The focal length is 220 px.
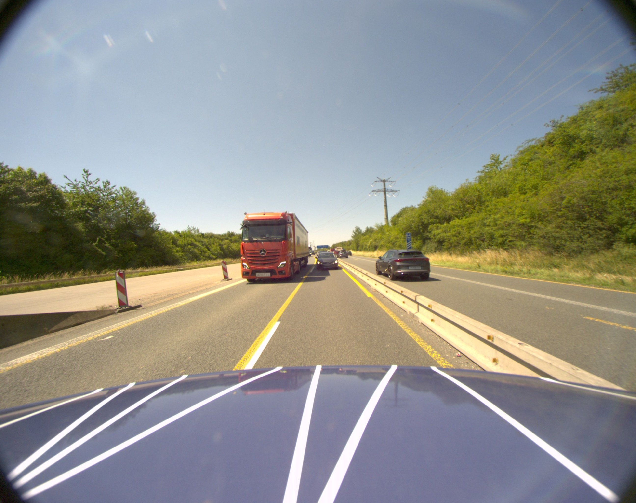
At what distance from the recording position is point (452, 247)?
2432 cm

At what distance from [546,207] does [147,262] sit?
46296 millimetres

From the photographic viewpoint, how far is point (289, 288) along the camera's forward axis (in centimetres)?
1019

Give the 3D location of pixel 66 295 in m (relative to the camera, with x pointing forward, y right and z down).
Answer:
(14.18, -16.07, 2.63)

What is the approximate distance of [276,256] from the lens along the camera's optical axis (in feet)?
36.6

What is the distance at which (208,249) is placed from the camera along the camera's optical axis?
54786mm

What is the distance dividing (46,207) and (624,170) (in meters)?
45.6

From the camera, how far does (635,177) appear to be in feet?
32.2

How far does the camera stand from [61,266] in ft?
82.4

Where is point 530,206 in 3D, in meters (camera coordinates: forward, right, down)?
(14.84, 14.03, -3.16)

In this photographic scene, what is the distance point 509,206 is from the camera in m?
17.1

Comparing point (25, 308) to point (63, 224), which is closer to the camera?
point (25, 308)

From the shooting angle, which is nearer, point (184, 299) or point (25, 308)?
point (184, 299)

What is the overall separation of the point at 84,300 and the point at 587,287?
21967 mm

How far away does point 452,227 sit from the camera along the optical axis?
2145cm

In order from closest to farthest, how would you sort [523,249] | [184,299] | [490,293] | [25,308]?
1. [490,293]
2. [184,299]
3. [25,308]
4. [523,249]

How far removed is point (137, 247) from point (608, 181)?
4953 centimetres

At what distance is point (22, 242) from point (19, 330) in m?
31.9

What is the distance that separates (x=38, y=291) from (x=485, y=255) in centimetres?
3604

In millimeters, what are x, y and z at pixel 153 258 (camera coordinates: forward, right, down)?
(36984, -27422, 730)

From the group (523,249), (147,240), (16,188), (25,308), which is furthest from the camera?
(147,240)

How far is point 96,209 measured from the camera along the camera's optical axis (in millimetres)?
33040

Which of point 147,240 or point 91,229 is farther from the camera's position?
point 147,240
